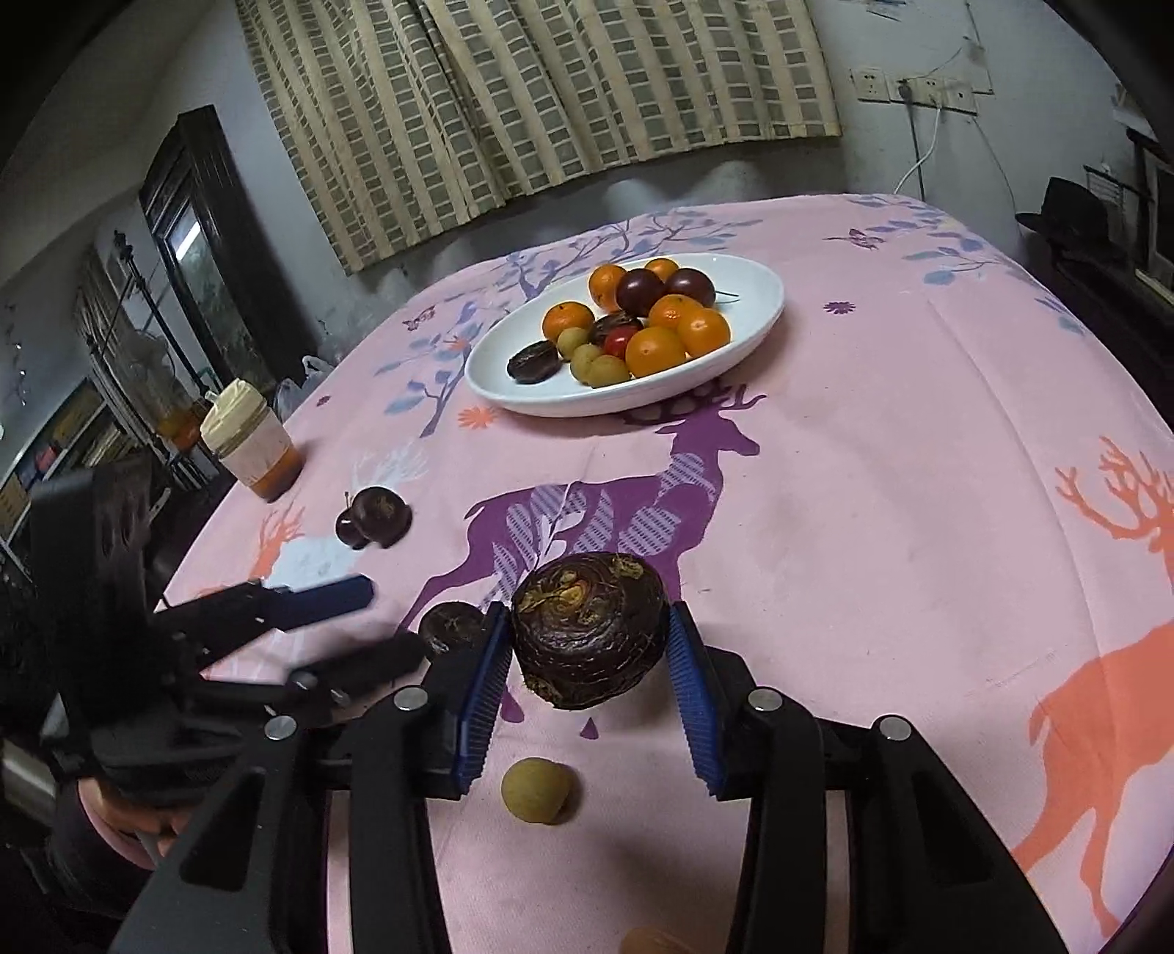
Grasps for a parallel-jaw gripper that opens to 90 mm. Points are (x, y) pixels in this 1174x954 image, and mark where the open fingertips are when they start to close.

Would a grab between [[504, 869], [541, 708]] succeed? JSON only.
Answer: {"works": true}

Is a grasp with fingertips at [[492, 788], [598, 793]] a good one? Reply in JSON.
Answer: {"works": true}

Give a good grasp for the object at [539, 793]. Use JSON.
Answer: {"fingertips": [[522, 850], [562, 735]]}

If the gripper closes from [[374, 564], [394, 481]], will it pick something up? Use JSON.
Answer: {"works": true}

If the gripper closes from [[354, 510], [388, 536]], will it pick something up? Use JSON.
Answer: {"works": false, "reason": "blocked"}

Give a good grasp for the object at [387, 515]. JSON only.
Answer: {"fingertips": [[357, 568], [406, 477]]}

